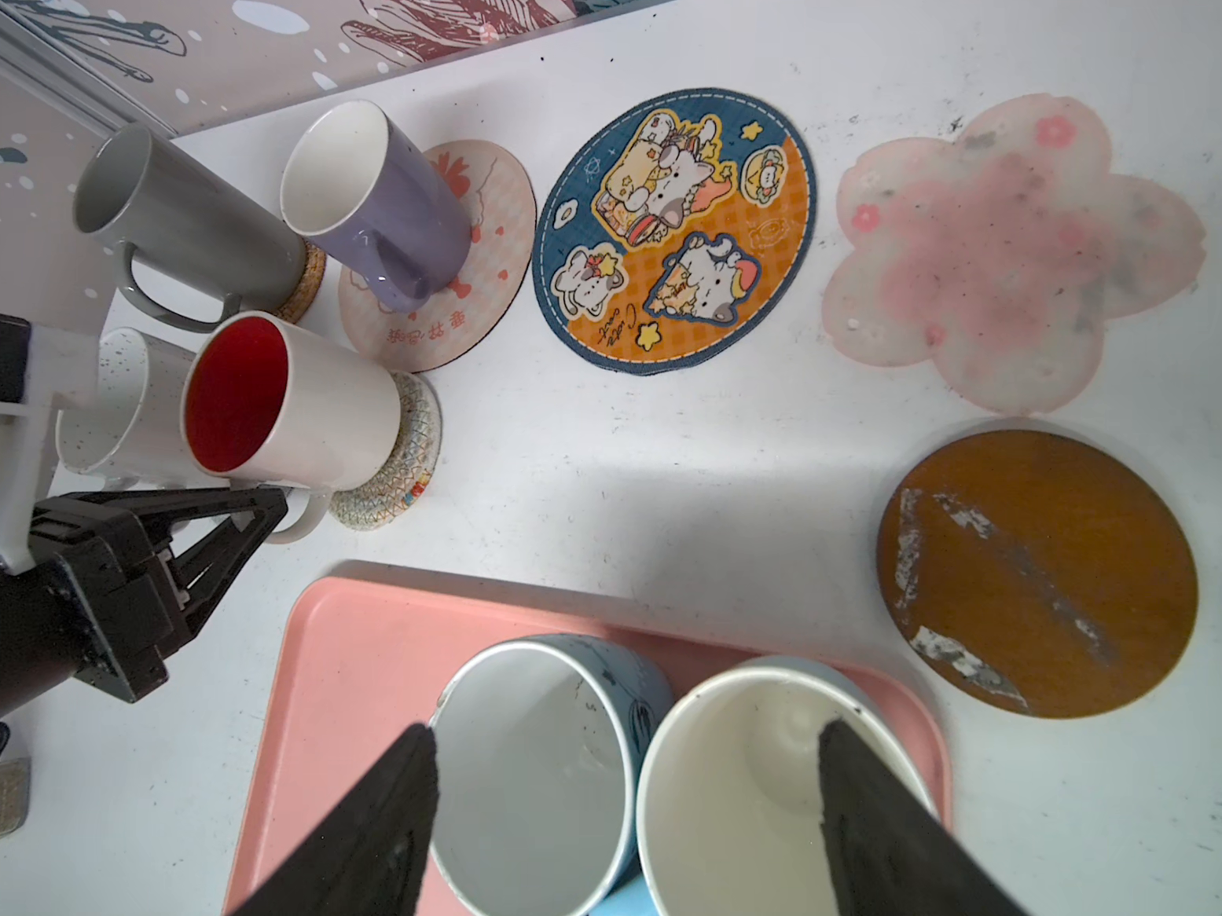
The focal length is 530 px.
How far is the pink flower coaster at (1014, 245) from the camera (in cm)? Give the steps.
Real size ~ 14.9 cm
Edge pixels: (883, 144), (1098, 364)
Size in pixels = sqrt((1098 - 883)**2 + (364 - 144)**2) = 308 px
Distance = focal length * real size / size in pixels = 530 * 14.9 / 308 = 25.6 cm
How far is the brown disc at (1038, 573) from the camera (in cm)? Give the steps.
Real size ~ 10.7 cm
Edge pixels: (962, 688), (1114, 460)
Size in pixels = sqrt((1114 - 962)**2 + (688 - 460)**2) = 274 px
Distance = focal length * real size / size in pixels = 530 * 10.7 / 274 = 20.7 cm
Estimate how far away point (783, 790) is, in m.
0.236
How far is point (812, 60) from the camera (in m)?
0.321
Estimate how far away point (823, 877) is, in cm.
19.2
